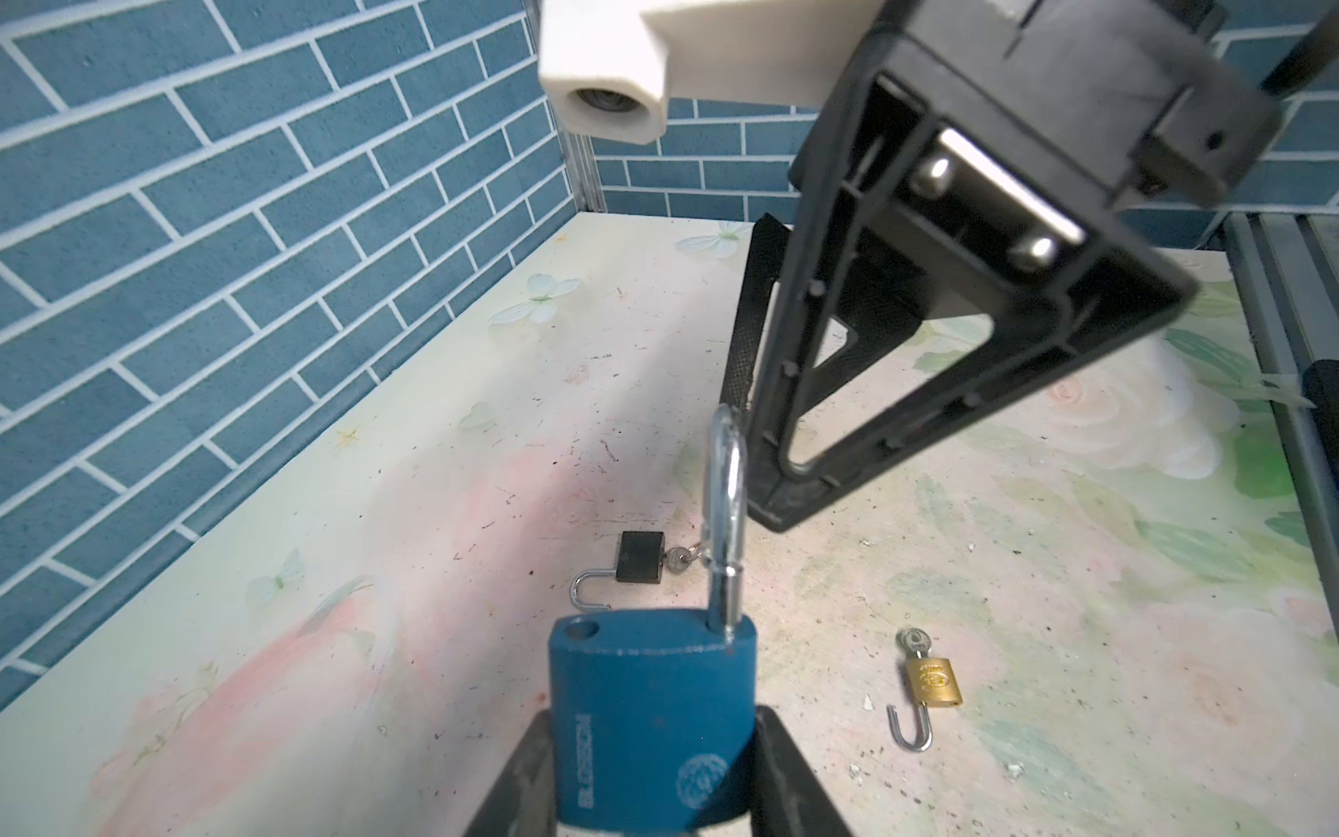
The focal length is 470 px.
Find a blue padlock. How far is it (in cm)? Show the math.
Location: (653, 675)
Opposite edges: (555, 623), (746, 617)
Apparent size = √((746 - 555)² + (623 - 617)²) = 191 px
True size ≈ 3.5 cm
Distance = focal length · true size / apparent size = 470 · 3.5 / 191 = 8.6 cm
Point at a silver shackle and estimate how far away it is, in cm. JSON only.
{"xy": [722, 492], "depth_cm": 8.5}
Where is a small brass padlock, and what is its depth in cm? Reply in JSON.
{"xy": [932, 678], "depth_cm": 23.7}
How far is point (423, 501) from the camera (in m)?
0.391
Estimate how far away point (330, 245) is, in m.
0.468
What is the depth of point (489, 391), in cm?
46.9
